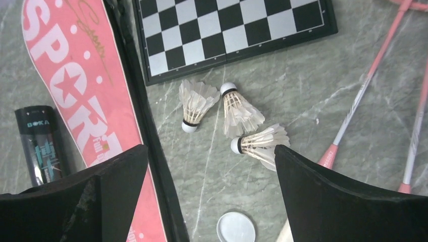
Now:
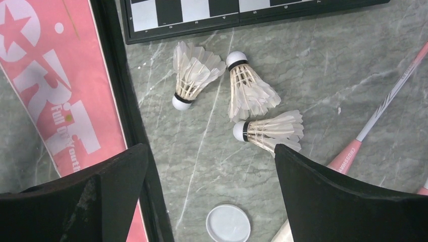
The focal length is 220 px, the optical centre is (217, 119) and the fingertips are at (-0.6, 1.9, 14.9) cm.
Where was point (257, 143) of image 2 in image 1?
[250, 154]
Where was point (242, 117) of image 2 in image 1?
[237, 134]
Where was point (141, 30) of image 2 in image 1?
[156, 74]
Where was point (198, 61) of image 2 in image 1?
[195, 93]
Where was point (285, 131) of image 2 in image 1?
[268, 141]
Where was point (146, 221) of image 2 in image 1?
[166, 231]
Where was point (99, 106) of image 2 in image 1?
[127, 134]
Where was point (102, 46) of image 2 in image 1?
[129, 89]
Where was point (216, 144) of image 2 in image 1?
[220, 159]
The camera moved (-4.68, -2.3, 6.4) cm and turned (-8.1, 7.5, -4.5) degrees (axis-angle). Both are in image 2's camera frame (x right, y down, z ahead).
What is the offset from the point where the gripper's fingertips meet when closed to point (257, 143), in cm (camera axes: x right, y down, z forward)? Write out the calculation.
In image 1: (250, 154)
Lens distortion: small
Corrected for the turn = (250, 154) rotated by (8.1, -7.5, 4.5) degrees = (219, 124)
Parallax in x = 219 - 257 = -38 px
Pixels from centre = 219 - 217 = 2 px
Depth = (focal length * move right - pixels from centre * move ahead) / parallax = (220 * (-4.68) - 2 * 6.4) / (-38) = (-1029.6 - 12.8) / (-38) = -1042.4 / (-38) = 27.4 cm
Right of the camera = (x - centre x) * depth / focal length = (257 - 217) * 27.4 / 220 = 5.0 cm
Down from the camera = (y - centre y) * depth / focal length = (143 - 119) * 27.4 / 220 = 3.0 cm
From the fingertips = (right, down, depth) - fingertips = (5.0, 3.0, 27.4) - (-0.6, 1.9, 14.9) = (5.6, 1.1, 12.5) cm
Between the fingers? no
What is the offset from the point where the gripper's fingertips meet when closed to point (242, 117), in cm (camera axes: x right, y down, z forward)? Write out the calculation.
In image 1: (237, 134)
Lens distortion: small
Corrected for the turn = (237, 134) rotated by (8.1, -7.5, 4.5) degrees = (208, 103)
Parallax in x = 208 - 242 = -34 px
Pixels from centre = 208 - 217 = -9 px
Depth = (focal length * move right - pixels from centre * move ahead) / parallax = (220 * (-4.68) - (-9) * 6.4) / (-34) = (-1029.6 - (-57.6)) / (-34) = -972 / (-34) = 28.6 cm
Right of the camera ≈ 3.1 cm
Down from the camera ≈ -0.4 cm
From the fingertips = (right, down, depth) - fingertips = (3.1, -0.4, 28.6) - (-0.6, 1.9, 14.9) = (3.7, -2.3, 13.7) cm
Between the fingers? no
